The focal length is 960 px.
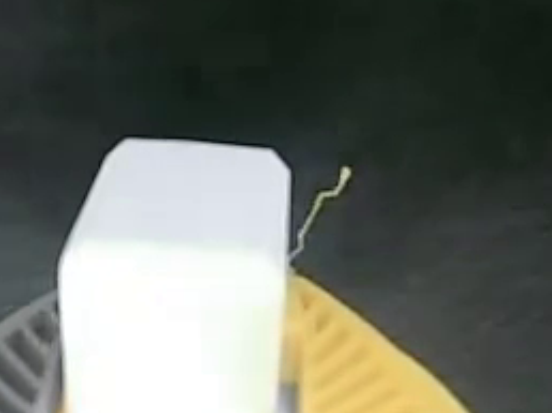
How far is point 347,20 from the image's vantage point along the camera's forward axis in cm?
14.2

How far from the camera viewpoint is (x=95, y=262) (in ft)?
0.352

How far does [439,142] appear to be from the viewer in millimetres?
154

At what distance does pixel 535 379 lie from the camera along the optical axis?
0.183 meters

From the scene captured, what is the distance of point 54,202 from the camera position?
5.93 inches

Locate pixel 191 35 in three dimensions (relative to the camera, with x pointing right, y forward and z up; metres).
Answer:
(-0.012, 0.139, 0.025)

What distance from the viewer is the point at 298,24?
0.462ft

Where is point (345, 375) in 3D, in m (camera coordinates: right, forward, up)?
(0.008, 0.114, -0.020)

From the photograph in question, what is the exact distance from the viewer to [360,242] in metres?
0.162

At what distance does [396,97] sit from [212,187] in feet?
0.140

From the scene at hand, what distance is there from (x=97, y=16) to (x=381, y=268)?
64 mm

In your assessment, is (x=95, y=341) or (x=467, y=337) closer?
(x=95, y=341)

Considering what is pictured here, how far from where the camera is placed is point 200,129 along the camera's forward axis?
0.484ft

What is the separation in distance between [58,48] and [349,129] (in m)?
0.046

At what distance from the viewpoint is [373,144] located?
0.501 feet

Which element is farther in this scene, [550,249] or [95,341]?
[550,249]

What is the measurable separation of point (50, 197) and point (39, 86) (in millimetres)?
19

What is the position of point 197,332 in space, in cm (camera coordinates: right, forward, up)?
(-0.9, 11.1, -1.5)
